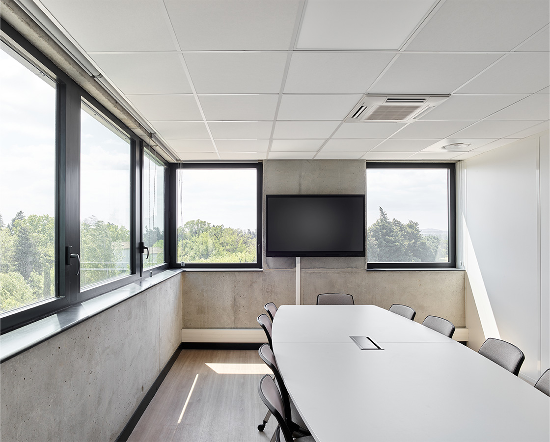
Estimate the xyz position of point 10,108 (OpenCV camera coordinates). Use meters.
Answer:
(-1.43, -0.61, 1.76)

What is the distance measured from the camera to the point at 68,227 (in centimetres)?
225

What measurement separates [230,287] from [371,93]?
11.4 feet

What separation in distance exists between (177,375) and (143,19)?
3723 millimetres

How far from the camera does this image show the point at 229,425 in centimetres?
292

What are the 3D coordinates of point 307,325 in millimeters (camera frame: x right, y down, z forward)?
(313, 1004, 3113)

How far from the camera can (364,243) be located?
16.3ft

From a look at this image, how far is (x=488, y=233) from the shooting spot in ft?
14.7

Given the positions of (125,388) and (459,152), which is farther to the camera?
(459,152)

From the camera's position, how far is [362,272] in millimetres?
5016

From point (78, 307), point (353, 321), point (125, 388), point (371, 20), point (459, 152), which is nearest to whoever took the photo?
point (371, 20)

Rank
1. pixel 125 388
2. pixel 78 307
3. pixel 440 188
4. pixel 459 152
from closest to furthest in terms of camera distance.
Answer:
pixel 78 307 → pixel 125 388 → pixel 459 152 → pixel 440 188

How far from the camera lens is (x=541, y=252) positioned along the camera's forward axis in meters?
3.65

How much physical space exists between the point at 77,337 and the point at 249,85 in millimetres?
2062

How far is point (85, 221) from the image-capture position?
260cm

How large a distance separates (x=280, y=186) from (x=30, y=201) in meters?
3.49

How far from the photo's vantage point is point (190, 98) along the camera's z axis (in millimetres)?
2689

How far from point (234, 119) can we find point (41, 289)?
84.0 inches

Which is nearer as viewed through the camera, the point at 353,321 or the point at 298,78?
the point at 298,78

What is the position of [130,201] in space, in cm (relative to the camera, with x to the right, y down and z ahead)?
(-158, -21, 357)

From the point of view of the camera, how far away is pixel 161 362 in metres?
3.78

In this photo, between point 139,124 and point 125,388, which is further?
point 139,124

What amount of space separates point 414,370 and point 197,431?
6.35ft
